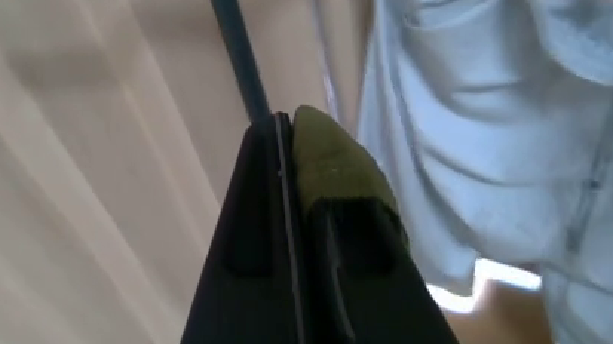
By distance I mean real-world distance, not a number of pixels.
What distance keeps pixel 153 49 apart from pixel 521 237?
1.689ft

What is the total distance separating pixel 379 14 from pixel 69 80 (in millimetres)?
403

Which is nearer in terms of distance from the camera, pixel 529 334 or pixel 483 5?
pixel 483 5

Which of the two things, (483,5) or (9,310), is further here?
(9,310)

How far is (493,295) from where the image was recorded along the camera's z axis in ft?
3.98

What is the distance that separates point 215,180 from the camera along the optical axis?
0.79 metres

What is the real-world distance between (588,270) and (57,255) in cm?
76.9

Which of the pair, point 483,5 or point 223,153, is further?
point 223,153

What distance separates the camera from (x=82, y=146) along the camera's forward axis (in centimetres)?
67.1

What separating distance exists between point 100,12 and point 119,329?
27.01 inches

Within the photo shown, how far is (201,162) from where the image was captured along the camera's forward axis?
75.7cm

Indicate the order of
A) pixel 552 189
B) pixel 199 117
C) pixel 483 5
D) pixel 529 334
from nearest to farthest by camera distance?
pixel 483 5
pixel 552 189
pixel 199 117
pixel 529 334

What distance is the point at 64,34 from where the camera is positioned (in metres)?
0.56

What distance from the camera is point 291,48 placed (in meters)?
0.71

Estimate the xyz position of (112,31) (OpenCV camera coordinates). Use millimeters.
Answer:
(-247, -178, 580)

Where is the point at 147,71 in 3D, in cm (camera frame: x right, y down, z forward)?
(-21.6, -13.6, 63.0)

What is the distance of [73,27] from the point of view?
22.07 inches

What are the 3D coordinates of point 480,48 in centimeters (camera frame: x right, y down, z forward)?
(16.9, -12.3, 48.9)

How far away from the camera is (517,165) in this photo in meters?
0.58

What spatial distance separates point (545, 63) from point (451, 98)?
11.0cm

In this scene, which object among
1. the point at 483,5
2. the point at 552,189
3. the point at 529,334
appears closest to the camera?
the point at 483,5

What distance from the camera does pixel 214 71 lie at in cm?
66.6

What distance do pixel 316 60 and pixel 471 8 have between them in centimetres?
30.7
